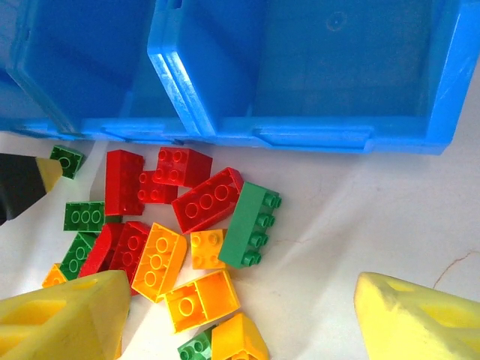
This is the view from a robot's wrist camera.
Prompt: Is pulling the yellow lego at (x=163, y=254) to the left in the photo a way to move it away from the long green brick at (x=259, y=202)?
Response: yes

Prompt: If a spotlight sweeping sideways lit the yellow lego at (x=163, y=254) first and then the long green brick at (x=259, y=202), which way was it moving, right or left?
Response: right

